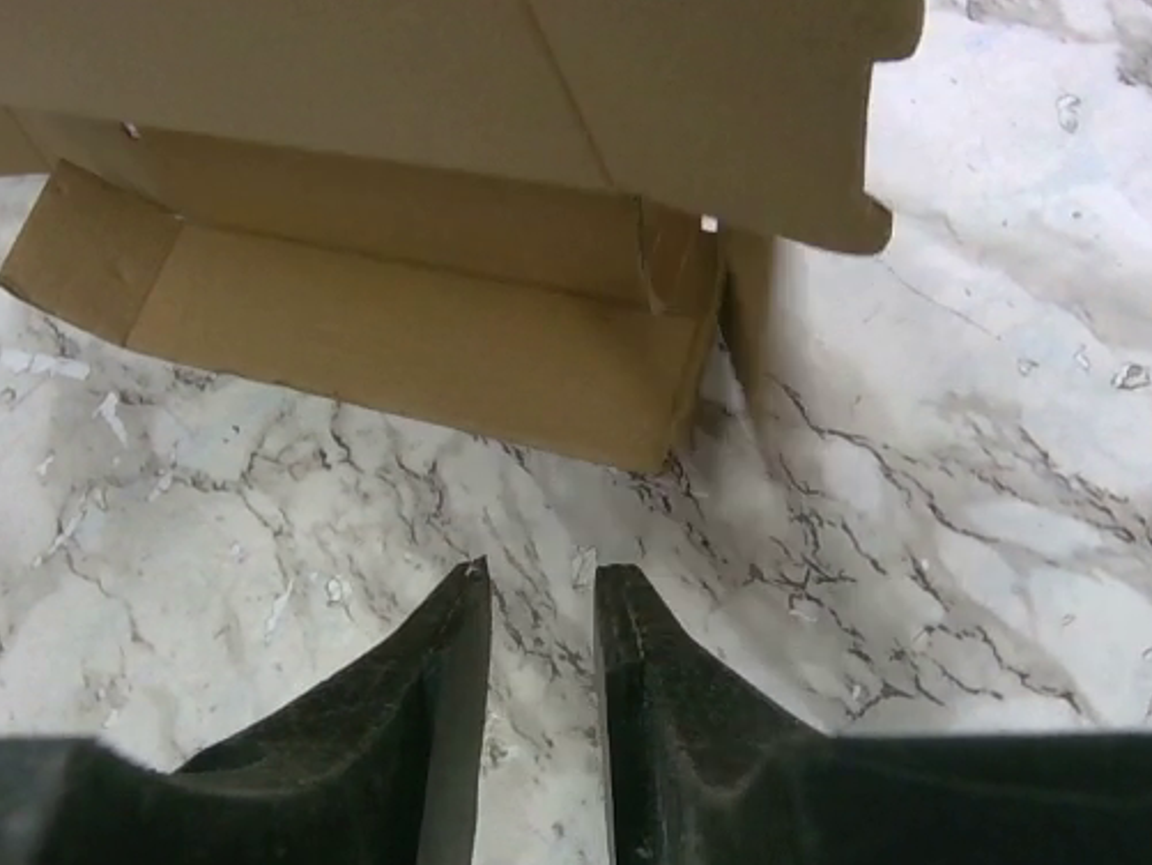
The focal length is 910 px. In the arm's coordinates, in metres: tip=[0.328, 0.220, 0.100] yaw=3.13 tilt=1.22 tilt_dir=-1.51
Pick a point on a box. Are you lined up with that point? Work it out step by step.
Box: pixel (254, 70)
Going straight down, the gripper lands at: (613, 648)
Error right in the picture ≈ -0.033 m
Error up in the picture ≈ 0.067 m
Picture right, in the arm's axes = (cos(yaw), sin(yaw)) = (cos(3.13), sin(3.13)) = (-1.000, 0.012)
Picture up, in the arm's axes = (-sin(yaw), cos(yaw)) = (-0.012, -1.000)
Move = error right · picture right + error up · picture up = -0.033 · (-1.000, 0.012) + 0.067 · (-0.012, -1.000) = (0.032, -0.067) m
Target = tip + move = (0.328, 0.220) + (0.032, -0.067) = (0.360, 0.153) m
Length of the move = √(0.032² + (-0.067)²) = 0.074 m
Lined up (within 0.02 m)? 0.074 ≥ 0.02, so no
